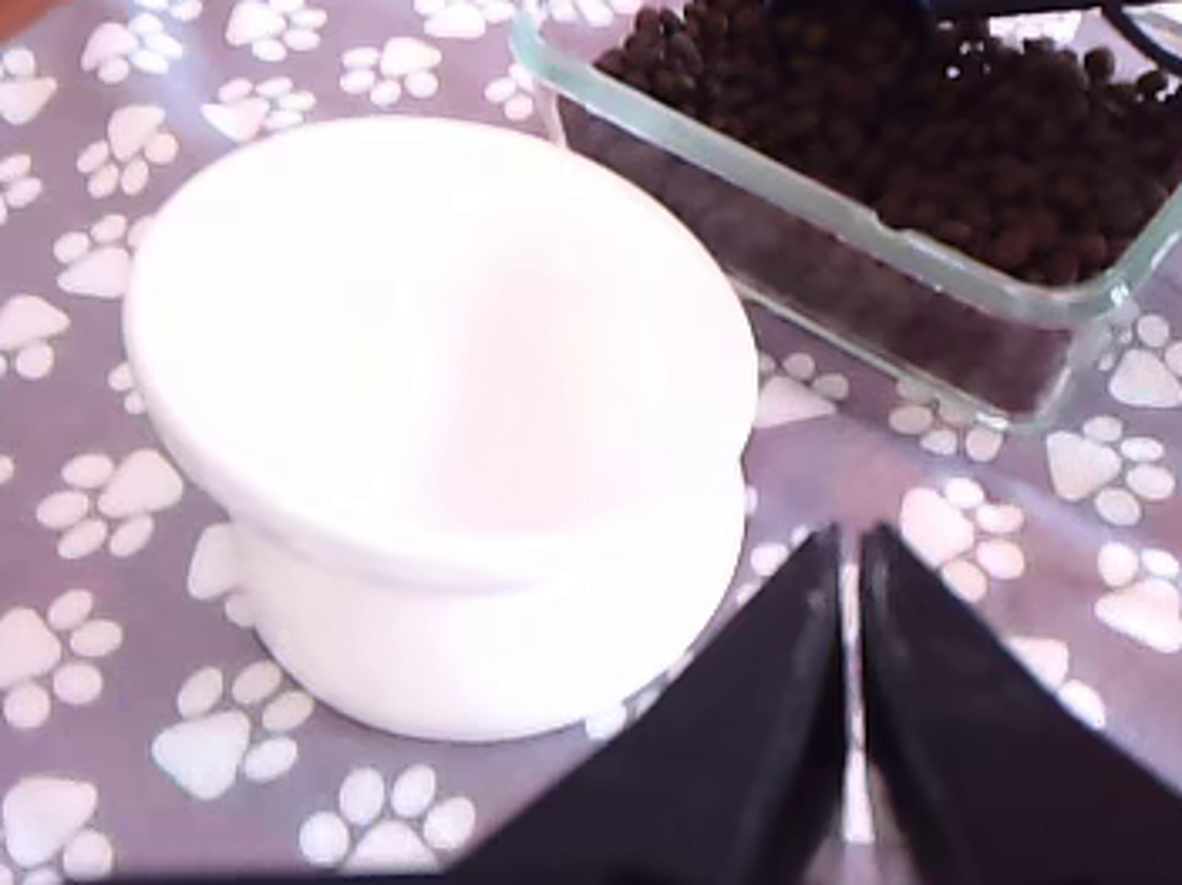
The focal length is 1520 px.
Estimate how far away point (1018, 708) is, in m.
0.097
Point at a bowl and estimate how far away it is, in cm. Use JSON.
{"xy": [456, 375], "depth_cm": 35.7}
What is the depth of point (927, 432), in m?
0.394
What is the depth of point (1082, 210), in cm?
37.8
